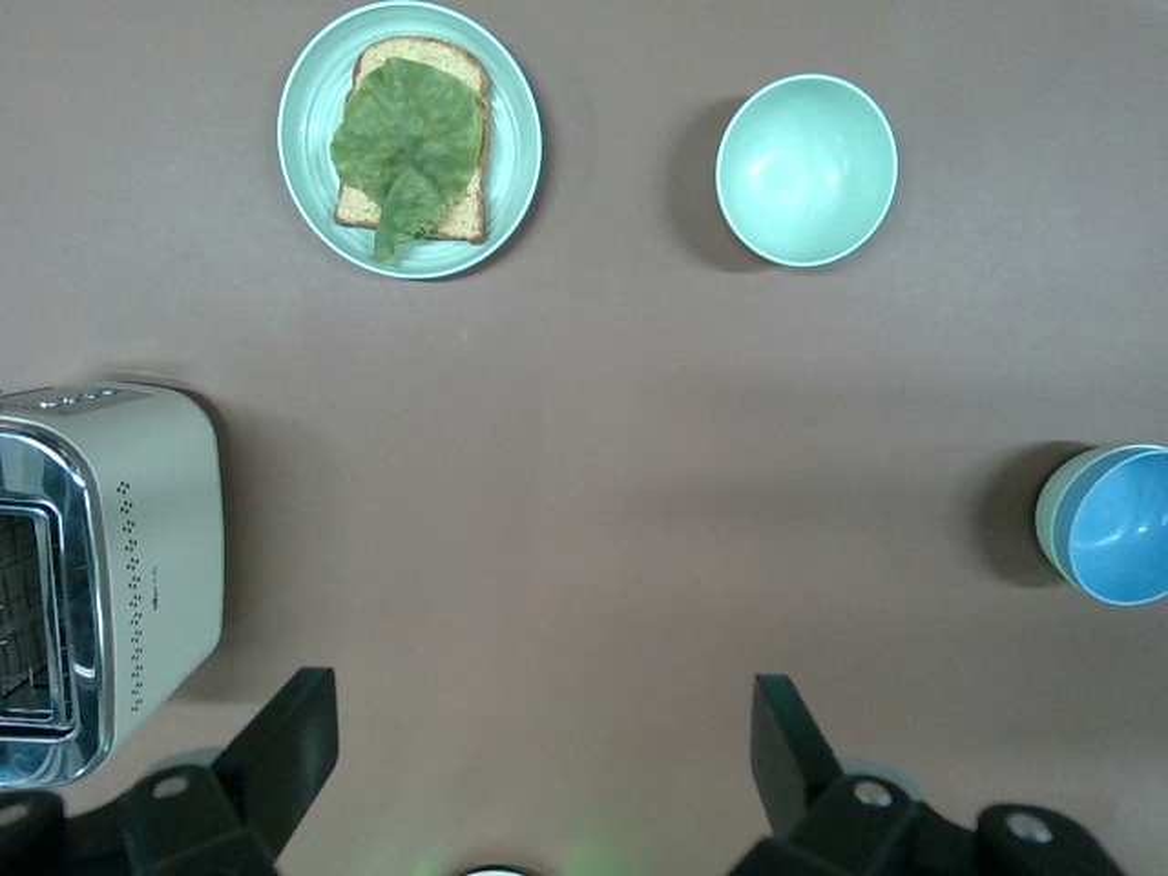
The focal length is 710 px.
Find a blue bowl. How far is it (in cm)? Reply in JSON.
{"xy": [1117, 526], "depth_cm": 62.5}
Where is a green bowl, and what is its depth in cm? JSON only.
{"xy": [1055, 511], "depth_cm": 58.5}
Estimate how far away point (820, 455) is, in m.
0.619
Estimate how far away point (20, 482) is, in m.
0.423
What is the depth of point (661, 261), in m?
0.582
